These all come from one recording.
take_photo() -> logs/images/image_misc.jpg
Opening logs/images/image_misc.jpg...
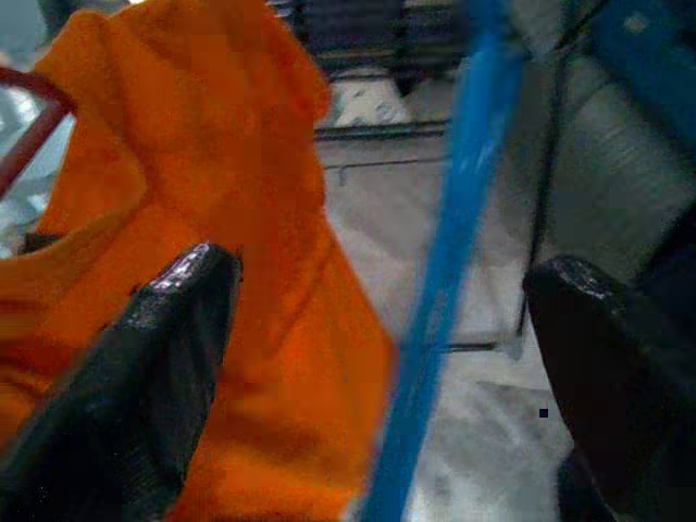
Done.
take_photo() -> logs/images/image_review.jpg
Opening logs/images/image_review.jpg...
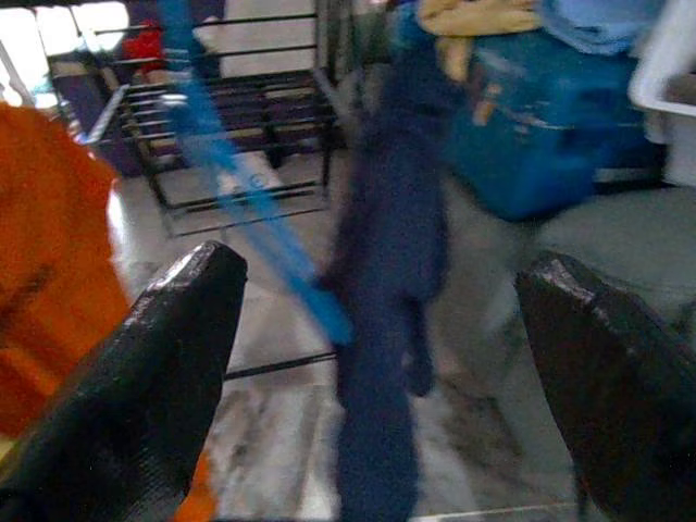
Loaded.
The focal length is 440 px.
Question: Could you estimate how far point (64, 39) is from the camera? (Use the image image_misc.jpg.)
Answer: 0.193 m

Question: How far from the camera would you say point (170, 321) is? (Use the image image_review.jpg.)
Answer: 0.068 m

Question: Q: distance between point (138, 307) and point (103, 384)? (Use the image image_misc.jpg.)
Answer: 0.016 m

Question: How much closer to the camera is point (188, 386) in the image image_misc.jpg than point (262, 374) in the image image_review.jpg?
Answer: 0.941 m

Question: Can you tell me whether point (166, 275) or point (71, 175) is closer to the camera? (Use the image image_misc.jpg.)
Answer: point (166, 275)

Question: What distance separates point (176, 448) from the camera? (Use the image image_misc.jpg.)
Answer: 0.069 m

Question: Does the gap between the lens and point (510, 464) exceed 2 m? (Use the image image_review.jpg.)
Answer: no

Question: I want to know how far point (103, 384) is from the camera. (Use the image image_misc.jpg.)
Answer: 0.057 m

